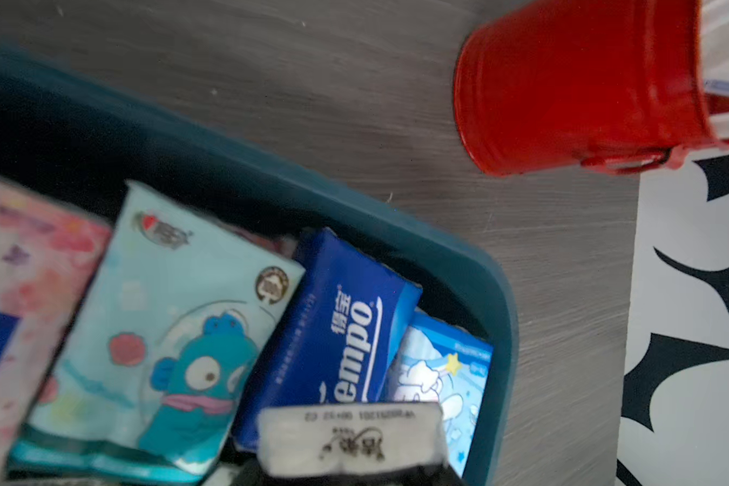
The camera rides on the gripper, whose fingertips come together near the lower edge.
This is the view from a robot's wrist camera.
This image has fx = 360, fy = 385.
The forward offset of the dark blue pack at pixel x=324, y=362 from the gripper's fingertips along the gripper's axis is 35 mm.
